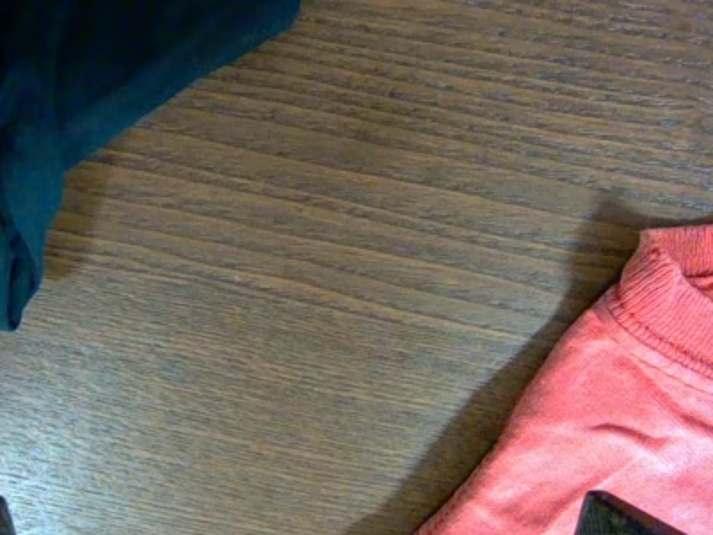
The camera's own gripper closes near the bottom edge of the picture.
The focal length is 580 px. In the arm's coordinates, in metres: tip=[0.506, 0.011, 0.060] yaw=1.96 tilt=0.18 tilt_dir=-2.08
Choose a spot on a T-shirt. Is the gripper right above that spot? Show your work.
T-shirt: pixel (692, 409)
Where the gripper would land: (325, 368)
Error right in the image: about 0.095 m
Error up in the image: about -0.005 m
Image right, in the arm's axes = (cos(yaw), sin(yaw)) = (cos(1.96), sin(1.96)) = (-0.379, 0.925)
Image up, in the arm's axes = (-sin(yaw), cos(yaw)) = (-0.925, -0.379)
Move = error right * image right + error up * image up = 0.095 * (-0.379, 0.925) + (-0.005) * (-0.925, -0.379) = (-0.031, 0.090) m
Target = tip + move = (0.506, 0.011) + (-0.031, 0.090) = (0.475, 0.101) m
Distance to move = sqrt((-0.031)^2 + 0.090^2) = 0.095 m
Lined up (within 0.02 m)? 0.095 >= 0.02, so no
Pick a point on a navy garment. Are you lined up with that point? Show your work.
Navy garment: pixel (32, 73)
Where the gripper would land: (325, 368)
Error right in the image: about -0.061 m
Error up in the image: about 0.073 m
Image right, in the arm's axes = (cos(yaw), sin(yaw)) = (cos(1.96), sin(1.96)) = (-0.379, 0.925)
Image up, in the arm's axes = (-sin(yaw), cos(yaw)) = (-0.925, -0.379)
Move = error right * image right + error up * image up = -0.061 * (-0.379, 0.925) + 0.073 * (-0.925, -0.379) = (-0.044, -0.084) m
Target = tip + move = (0.506, 0.011) + (-0.044, -0.084) = (0.462, -0.073) m
Distance to move = sqrt((-0.044)^2 + (-0.084)^2) = 0.095 m
Lined up (within 0.02 m)? 0.095 >= 0.02, so no
